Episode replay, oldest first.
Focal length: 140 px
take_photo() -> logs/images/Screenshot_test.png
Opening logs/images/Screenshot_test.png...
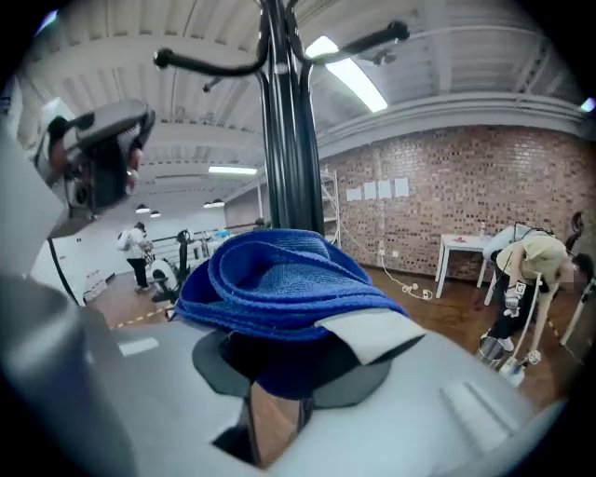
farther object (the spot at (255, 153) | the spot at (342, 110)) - the spot at (255, 153)
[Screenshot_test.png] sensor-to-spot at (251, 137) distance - 235 cm
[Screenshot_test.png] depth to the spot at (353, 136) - 207 cm
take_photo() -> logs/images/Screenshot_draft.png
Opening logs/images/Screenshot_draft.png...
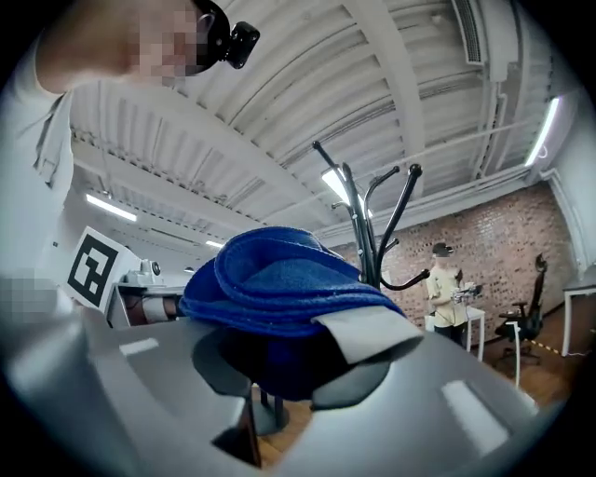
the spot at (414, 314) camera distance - 159 cm
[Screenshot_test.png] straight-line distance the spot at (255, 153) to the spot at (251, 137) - 102 cm
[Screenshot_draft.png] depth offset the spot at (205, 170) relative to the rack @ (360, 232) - 139 cm
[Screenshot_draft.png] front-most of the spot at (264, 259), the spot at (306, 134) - the spot at (264, 259)
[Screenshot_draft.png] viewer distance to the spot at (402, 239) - 208 cm
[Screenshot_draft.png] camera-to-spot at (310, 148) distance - 149 cm
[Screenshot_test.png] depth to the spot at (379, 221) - 210 cm
